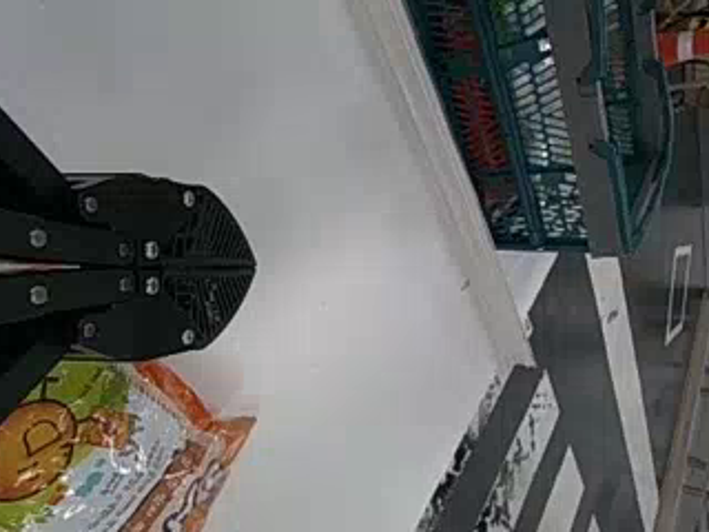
Q1. Which object has the greater depth, pixel (165, 408) or pixel (630, 459)?
A1. Pixel (630, 459).

Q2. Give me the depth of pixel (433, 52). No need to be exact.
A2. 43 centimetres.

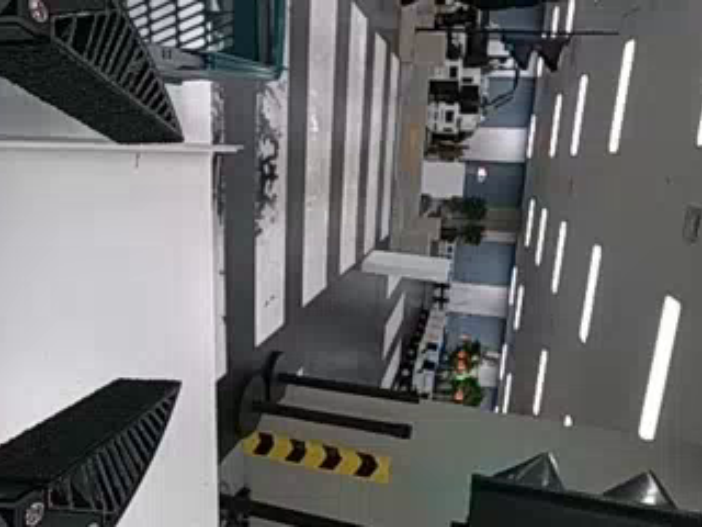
Q3. Which object has the greater depth, pixel (264, 330) or pixel (374, 315)?
A3. Pixel (374, 315).

Q4. Give me the depth of pixel (639, 132). No need to be exact.
A4. 490 centimetres.

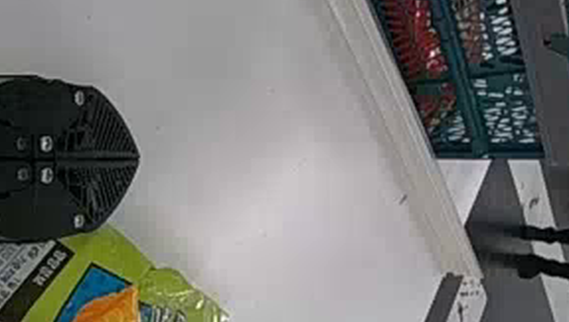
Q5. Which object has the greater depth, pixel (526, 166) or pixel (232, 161)?
A5. Pixel (526, 166).

Q6. Give me the depth of pixel (546, 309). No need to be exact.
A6. 370 centimetres.

